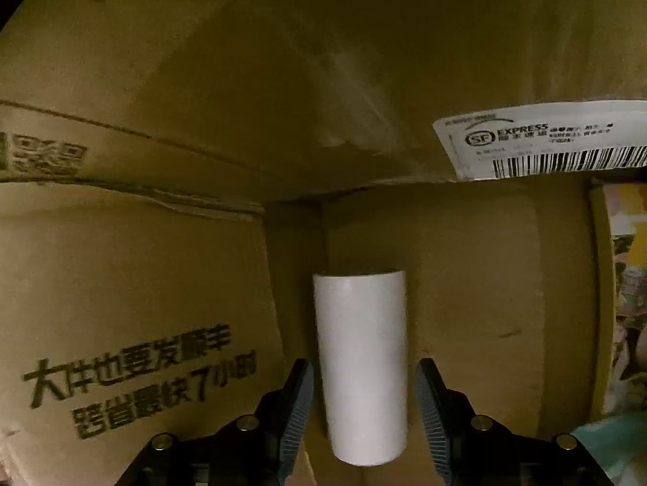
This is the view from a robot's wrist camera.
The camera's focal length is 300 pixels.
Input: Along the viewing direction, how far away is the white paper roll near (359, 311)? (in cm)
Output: 13.1 centimetres
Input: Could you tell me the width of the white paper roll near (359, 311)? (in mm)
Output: 43 millimetres
